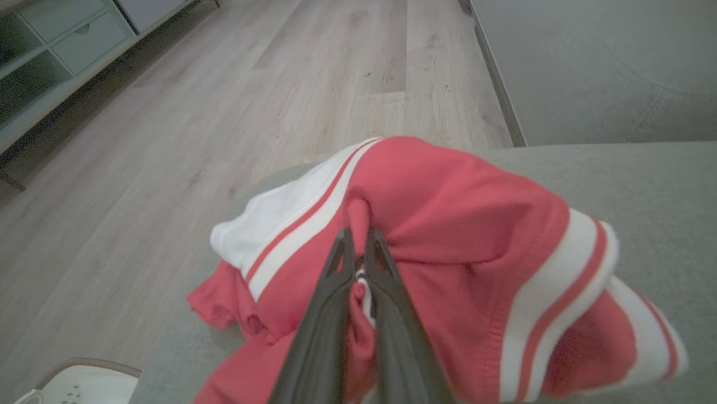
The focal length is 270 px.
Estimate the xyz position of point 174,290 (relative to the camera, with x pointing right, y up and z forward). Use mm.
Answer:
(-454, -187, 658)

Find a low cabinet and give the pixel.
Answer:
(50, 50)

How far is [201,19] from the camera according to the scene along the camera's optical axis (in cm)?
212.9

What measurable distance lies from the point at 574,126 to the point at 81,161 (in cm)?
169.7

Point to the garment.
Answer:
(448, 224)

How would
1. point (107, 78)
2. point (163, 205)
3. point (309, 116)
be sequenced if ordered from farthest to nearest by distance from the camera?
point (107, 78) > point (309, 116) > point (163, 205)

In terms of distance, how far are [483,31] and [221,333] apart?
50.40 inches

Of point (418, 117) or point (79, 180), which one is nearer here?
point (418, 117)

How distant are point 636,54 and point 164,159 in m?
1.28

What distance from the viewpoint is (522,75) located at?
0.62m

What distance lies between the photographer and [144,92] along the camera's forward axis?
4.704ft

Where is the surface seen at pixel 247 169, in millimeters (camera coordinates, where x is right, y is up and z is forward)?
(-361, 145, 877)

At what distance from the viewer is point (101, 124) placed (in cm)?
130.6

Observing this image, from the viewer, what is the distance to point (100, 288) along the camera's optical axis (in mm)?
699

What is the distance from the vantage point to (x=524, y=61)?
0.61 metres

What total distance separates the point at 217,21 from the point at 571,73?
8.161 ft

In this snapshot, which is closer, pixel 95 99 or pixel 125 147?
pixel 125 147

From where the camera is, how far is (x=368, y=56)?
1189 millimetres

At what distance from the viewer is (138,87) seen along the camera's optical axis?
59.04 inches

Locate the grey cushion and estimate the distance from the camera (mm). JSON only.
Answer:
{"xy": [645, 185], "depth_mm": 184}
